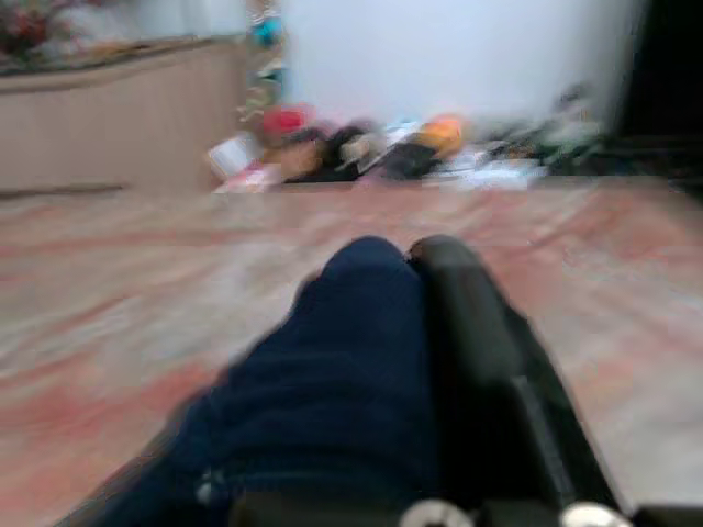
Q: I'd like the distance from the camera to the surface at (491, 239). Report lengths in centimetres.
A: 40.7 centimetres from the camera.
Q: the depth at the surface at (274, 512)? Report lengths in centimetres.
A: Maybe 4.8 centimetres.
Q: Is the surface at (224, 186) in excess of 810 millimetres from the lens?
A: yes
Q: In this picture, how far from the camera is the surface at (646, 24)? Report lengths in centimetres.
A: It's roughly 89.8 centimetres from the lens.
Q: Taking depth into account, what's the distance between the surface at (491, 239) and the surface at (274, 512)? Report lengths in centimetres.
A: ~38.6 centimetres
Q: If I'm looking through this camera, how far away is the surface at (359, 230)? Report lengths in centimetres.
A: 46.1 centimetres from the camera.
